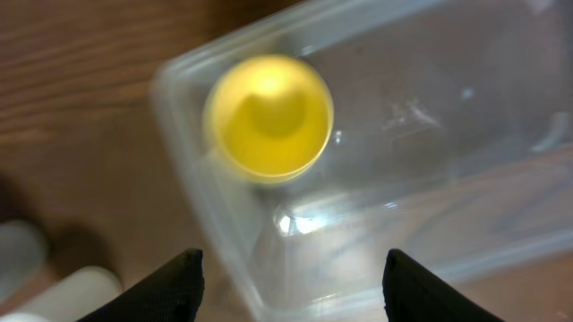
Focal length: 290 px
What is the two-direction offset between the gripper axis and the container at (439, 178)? right by 14.3 centimetres and down by 6.0 centimetres
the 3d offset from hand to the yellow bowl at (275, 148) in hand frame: left by 0.8 centimetres, up by 0.1 centimetres and forward by 9.7 centimetres
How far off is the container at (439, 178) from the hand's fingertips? around 23.0 centimetres
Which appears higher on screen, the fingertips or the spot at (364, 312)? the fingertips
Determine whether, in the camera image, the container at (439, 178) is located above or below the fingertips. above
